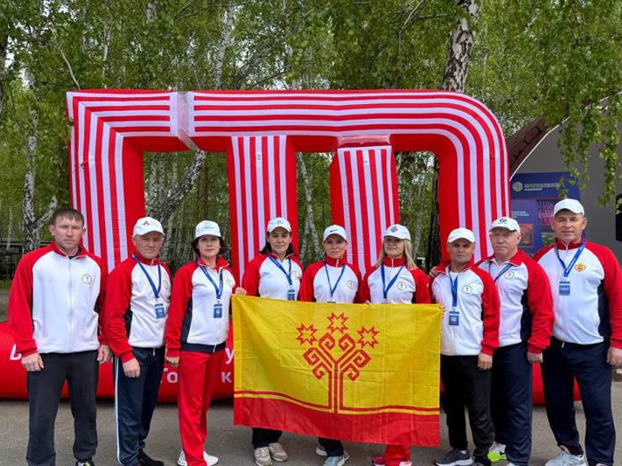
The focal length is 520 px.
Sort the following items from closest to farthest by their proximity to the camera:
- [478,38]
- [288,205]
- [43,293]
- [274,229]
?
[43,293]
[274,229]
[288,205]
[478,38]

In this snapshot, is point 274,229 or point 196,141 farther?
point 196,141

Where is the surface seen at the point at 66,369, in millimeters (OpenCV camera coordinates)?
(-1571, 875, 3357)

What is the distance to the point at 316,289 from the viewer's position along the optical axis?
13.0 ft

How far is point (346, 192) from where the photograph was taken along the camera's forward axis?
496 cm

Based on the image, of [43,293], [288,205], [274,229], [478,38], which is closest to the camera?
[43,293]

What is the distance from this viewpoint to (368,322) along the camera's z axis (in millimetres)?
3679

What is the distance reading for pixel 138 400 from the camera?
3.55m

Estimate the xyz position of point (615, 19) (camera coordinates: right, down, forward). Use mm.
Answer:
(5074, -3558, 8747)

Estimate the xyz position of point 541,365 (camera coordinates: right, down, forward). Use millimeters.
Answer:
(1702, 974, 3868)

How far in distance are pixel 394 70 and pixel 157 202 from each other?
35.5 ft

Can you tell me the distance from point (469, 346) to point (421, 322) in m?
0.36

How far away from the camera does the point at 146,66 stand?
7072 mm

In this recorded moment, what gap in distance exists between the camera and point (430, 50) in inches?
302

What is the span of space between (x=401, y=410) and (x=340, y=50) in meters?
4.61

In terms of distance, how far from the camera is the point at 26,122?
8.04 meters

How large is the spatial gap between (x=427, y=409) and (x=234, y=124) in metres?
3.09

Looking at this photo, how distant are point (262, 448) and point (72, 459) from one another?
141cm

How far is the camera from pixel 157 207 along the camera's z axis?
1487 centimetres

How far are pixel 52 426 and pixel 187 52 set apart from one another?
14.3 m

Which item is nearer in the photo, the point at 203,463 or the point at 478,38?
the point at 203,463

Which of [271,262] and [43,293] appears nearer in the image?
[43,293]

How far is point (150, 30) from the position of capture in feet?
23.0
